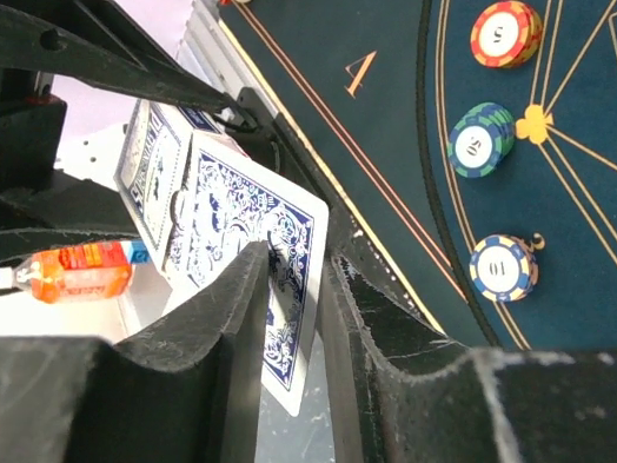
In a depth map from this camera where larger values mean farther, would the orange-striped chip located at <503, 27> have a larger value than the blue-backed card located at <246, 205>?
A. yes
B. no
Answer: A.
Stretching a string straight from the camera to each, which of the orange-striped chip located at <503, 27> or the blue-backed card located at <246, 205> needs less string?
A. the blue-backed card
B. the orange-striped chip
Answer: A.
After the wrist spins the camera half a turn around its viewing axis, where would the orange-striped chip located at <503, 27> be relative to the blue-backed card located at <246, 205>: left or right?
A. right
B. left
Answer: B.
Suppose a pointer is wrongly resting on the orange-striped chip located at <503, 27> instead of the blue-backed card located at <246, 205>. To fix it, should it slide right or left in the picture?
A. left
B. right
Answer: A.
